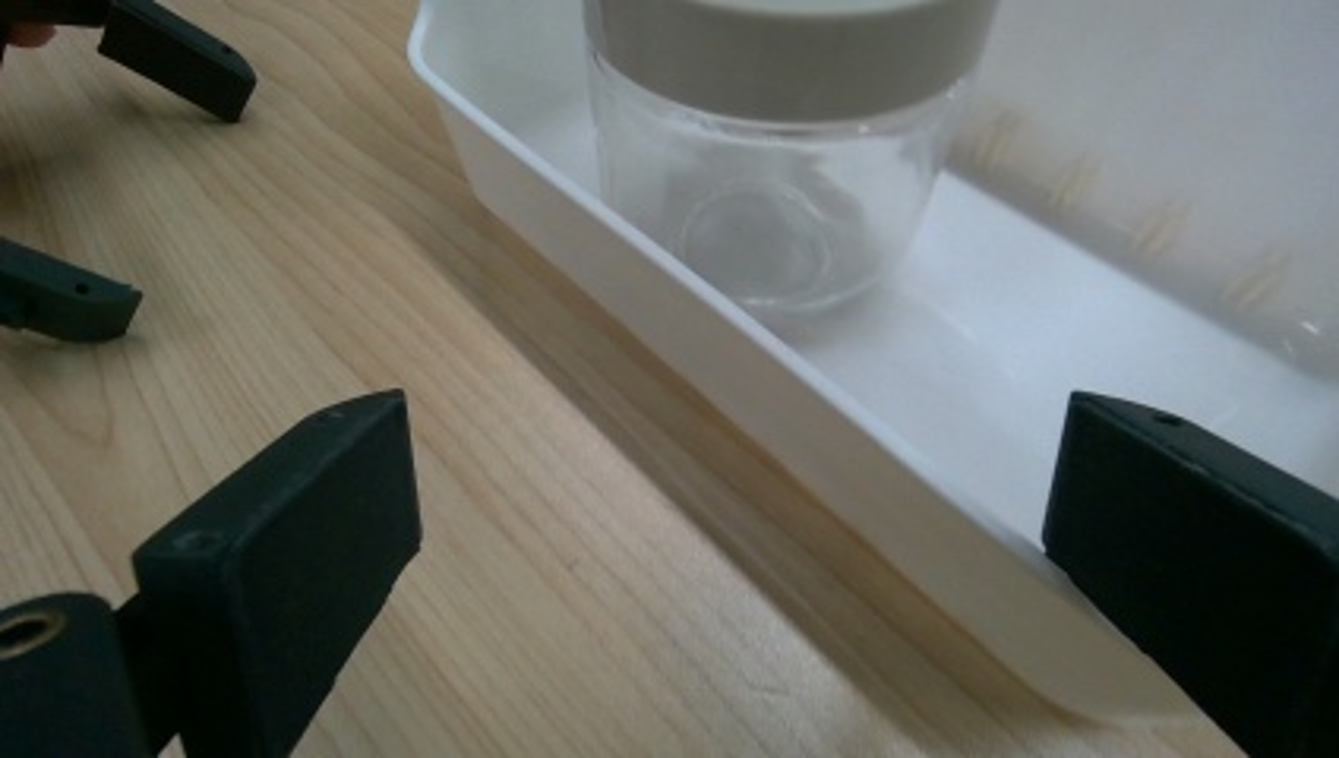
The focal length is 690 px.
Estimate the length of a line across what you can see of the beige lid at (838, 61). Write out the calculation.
True size ≈ 6.4 cm
Edges: (607, 61), (974, 61)
Apparent size = 974 - 607 = 367 px
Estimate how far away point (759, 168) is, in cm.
12.7
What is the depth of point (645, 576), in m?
0.147
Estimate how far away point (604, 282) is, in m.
0.162
